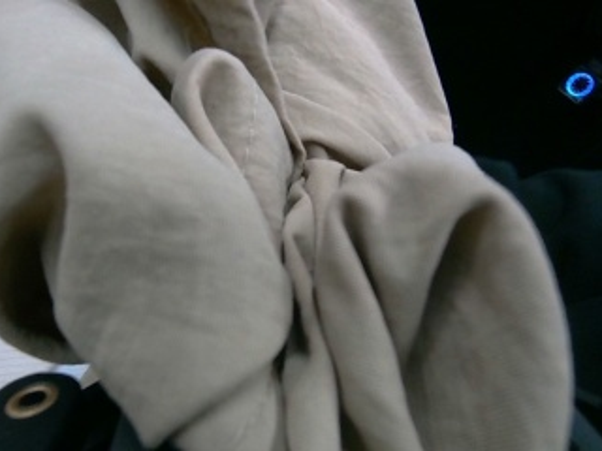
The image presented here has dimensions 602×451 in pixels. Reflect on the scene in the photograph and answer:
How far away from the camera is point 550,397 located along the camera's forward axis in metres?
0.06

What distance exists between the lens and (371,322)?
0.06 m

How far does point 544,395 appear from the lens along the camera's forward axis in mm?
58

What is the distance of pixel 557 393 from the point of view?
0.189ft

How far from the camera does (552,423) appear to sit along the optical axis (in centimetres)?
5.7

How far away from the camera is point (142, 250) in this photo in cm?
6.2

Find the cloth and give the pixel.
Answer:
[266, 233]

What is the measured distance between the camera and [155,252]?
0.06 metres

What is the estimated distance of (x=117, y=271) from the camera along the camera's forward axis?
0.06 m
